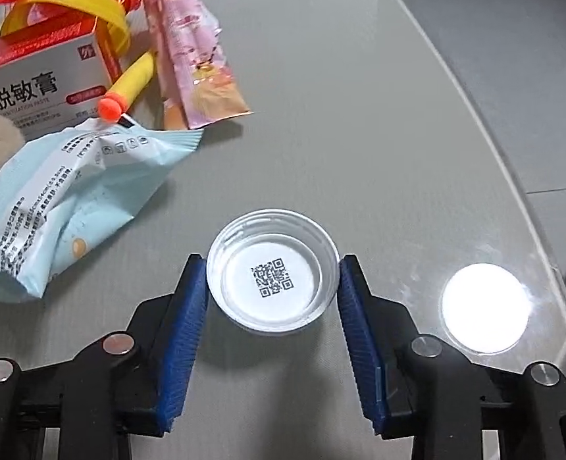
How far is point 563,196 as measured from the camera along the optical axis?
1053 millimetres

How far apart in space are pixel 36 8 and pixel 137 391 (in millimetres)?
198

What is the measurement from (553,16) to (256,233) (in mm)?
2429

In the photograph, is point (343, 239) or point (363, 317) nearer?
point (363, 317)

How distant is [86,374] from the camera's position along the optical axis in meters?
0.067

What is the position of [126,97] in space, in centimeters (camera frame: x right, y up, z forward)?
(-7.2, 5.9, 16.9)

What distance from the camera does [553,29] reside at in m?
1.570

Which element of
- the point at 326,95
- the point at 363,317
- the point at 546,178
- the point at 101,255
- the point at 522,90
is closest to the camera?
the point at 363,317

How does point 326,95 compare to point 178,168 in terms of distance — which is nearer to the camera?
point 178,168

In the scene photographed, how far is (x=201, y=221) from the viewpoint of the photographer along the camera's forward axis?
16.1 centimetres

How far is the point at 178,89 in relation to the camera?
17.5cm

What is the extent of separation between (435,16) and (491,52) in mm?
331

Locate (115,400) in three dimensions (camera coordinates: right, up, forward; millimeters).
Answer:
(-30, -32, 66)

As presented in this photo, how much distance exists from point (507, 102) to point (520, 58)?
360 mm

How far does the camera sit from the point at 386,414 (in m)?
0.067

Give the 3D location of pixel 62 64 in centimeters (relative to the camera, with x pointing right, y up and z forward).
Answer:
(-10.2, 7.4, 15.5)

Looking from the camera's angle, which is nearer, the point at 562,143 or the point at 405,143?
the point at 405,143

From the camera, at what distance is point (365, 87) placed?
0.662 feet

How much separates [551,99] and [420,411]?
5.520ft

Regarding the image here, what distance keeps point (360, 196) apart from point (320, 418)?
89mm

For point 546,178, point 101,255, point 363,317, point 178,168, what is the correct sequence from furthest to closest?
point 546,178 → point 178,168 → point 101,255 → point 363,317

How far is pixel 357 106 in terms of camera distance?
19.4 centimetres

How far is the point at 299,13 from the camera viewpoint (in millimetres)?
246
